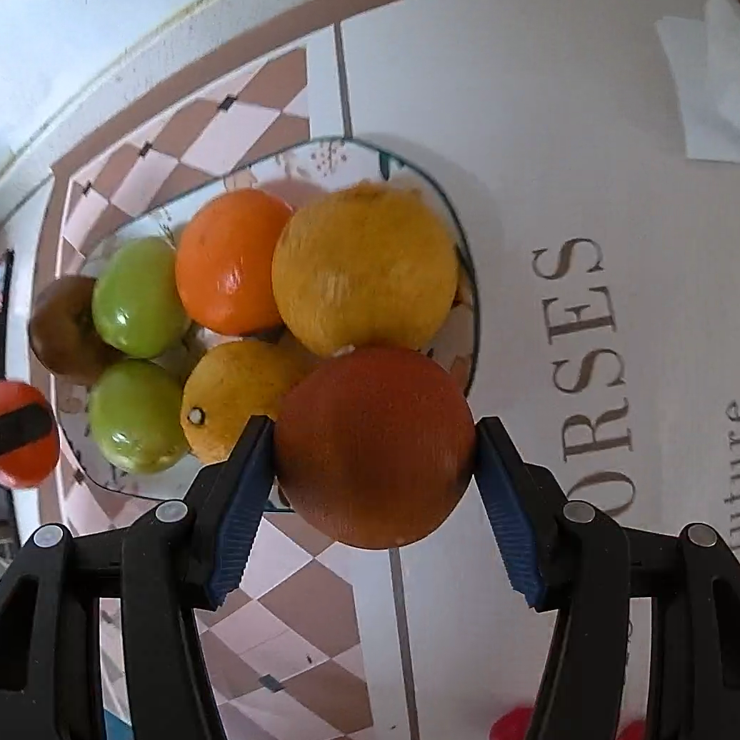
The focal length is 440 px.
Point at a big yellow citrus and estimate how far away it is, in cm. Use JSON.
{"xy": [366, 271], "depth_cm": 12.3}
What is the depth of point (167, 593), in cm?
4.9
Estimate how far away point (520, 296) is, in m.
0.169
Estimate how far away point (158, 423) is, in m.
0.175
